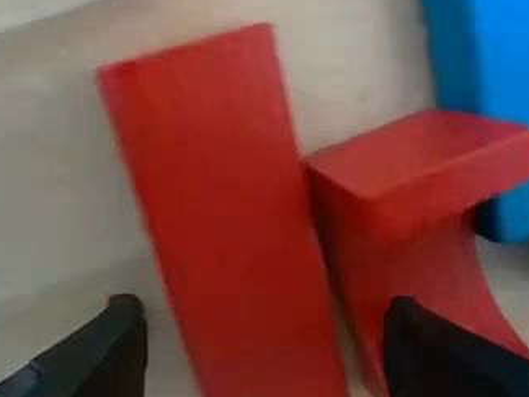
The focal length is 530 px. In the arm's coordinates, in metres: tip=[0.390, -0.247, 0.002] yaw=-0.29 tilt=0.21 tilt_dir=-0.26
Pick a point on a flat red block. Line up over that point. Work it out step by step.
Flat red block: pixel (222, 239)
Going straight down, the gripper lands at: (267, 319)
Offset right in the picture ≈ -0.012 m
Offset up in the picture ≈ 0.022 m
Picture right, in the arm's axes = (cos(yaw), sin(yaw)) = (cos(-0.29), sin(-0.29)) = (0.958, -0.286)
Picture up, in the arm's axes = (-sin(yaw), cos(yaw)) = (0.286, 0.958)
Move = offset right × picture right + offset up × picture up = -0.012 × (0.958, -0.286) + 0.022 × (0.286, 0.958) = (-0.005, 0.025) m
Target = tip + move = (0.390, -0.247) + (-0.005, 0.025) = (0.385, -0.222) m
Distance to move = √((-0.005)² + 0.025²) = 0.025 m
Lined up before the move (within 0.02 m)? 0.025 ≥ 0.02, so no
